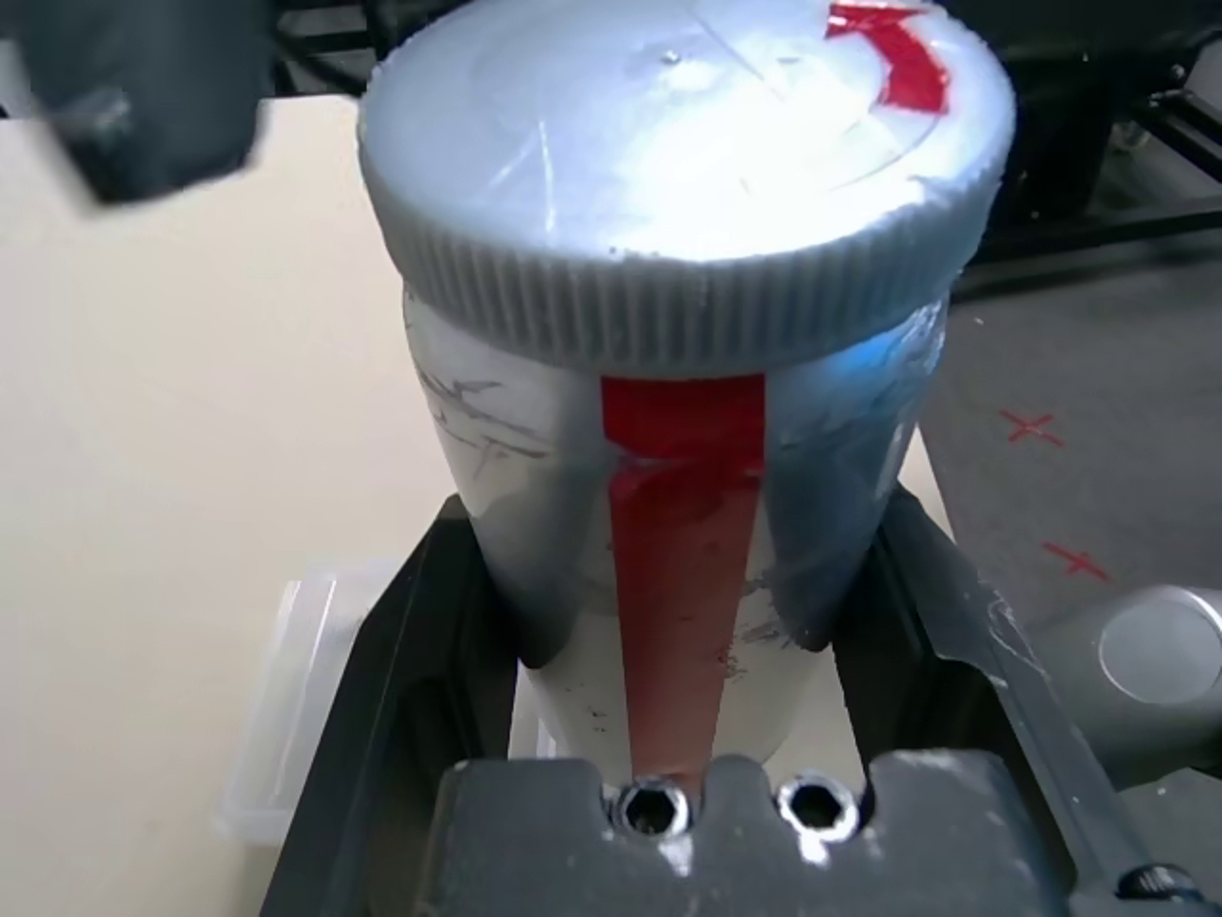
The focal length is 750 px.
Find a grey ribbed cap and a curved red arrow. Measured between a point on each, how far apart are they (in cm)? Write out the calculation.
Grey ribbed cap: pixel (625, 186), depth ≈ 5.9 cm
Curved red arrow: pixel (919, 81), depth ≈ 6.4 cm
Offset in the image plane ≈ 2.8 cm
Depth offset = 6.4 − 5.9 = 0.5 cm
Total distance = √(offset in the image plane² + depth offset²) = √(2.8² + 0.5²) = 2.8 cm
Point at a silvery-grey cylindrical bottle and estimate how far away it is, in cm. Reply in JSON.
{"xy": [680, 228], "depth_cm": 5.6}
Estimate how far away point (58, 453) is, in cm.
36.7
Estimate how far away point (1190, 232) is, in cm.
147.7
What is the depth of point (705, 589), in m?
0.086
